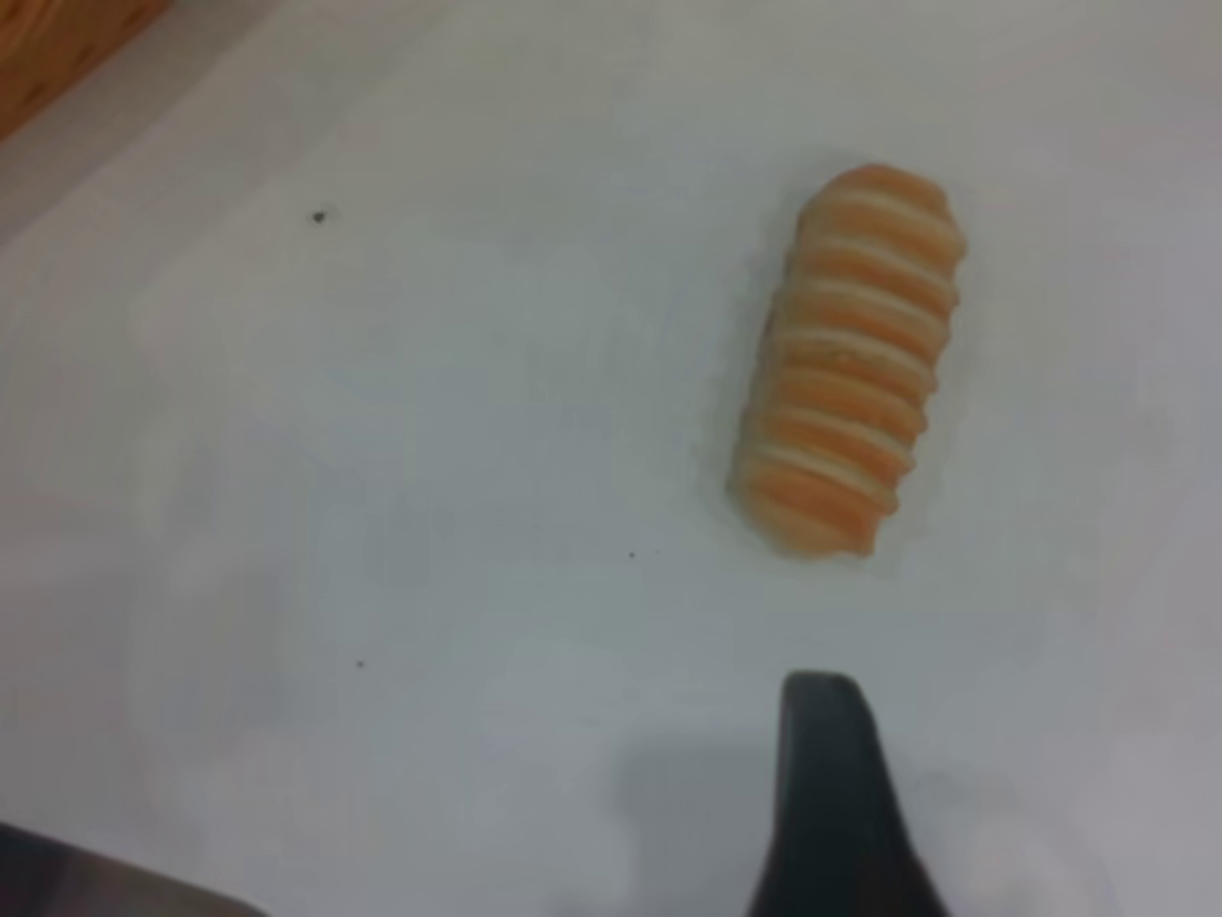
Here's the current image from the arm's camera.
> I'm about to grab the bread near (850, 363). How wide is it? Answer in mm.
Roughly 63 mm.
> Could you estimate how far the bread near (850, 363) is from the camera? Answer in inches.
Approximately 15.6 in.
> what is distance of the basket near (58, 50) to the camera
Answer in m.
The basket near (58, 50) sits about 0.418 m away.
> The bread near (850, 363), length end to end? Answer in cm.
close to 14.5 cm
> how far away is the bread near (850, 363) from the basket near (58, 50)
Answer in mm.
It's about 302 mm.
